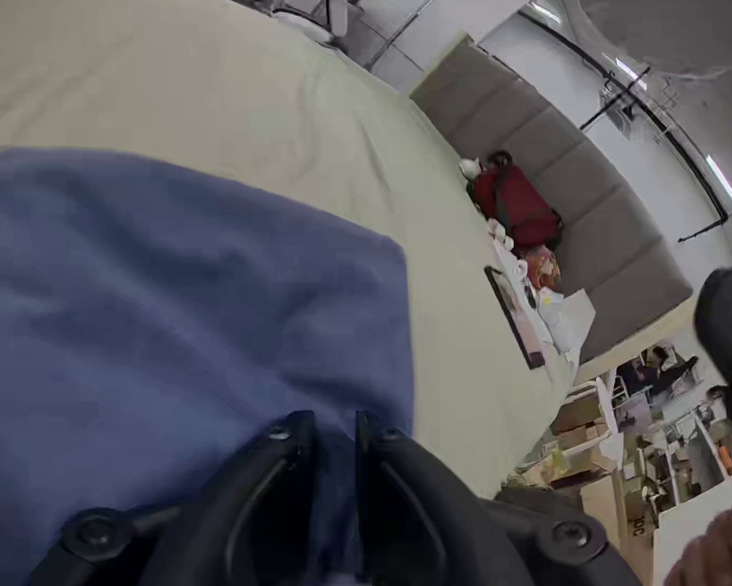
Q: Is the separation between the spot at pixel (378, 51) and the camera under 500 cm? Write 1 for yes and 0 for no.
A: 1
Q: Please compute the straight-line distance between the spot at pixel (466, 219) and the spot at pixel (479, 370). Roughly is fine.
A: ~32 cm
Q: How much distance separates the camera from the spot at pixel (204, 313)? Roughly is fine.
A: That's 11 cm.
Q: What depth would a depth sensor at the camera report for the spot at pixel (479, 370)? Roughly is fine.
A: About 27 cm from the camera.
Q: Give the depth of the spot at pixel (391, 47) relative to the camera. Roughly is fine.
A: Around 249 cm.
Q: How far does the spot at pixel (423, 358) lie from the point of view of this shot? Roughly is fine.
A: About 22 cm.
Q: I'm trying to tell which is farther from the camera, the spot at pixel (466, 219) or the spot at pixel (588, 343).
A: The spot at pixel (588, 343) is the more distant one.
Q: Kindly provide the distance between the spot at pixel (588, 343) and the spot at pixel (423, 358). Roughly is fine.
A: My estimate is 65 cm.
